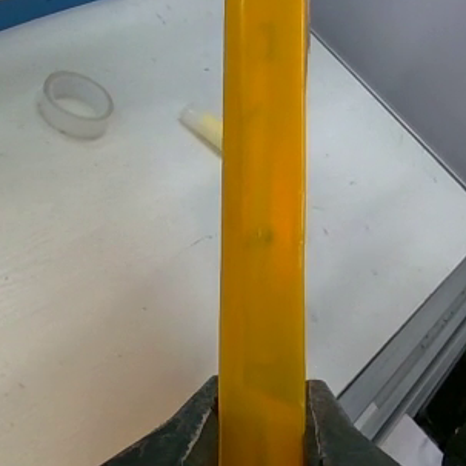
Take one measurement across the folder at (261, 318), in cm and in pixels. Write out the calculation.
Real size ~ 1.5 cm
Edge pixels: (221, 318), (304, 318)
Size in pixels = 304 - 221 = 83 px
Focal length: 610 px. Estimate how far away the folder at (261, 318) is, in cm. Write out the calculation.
Distance from the camera = focal length * real size / size in pixels = 610 * 1.5 / 83 = 11.0 cm
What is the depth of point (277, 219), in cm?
10.6
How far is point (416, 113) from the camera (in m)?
0.747
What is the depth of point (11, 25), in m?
0.472
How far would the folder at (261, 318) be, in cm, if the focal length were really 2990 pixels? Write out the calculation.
Distance from the camera = focal length * real size / size in pixels = 2990 * 1.5 / 83 = 54.0 cm
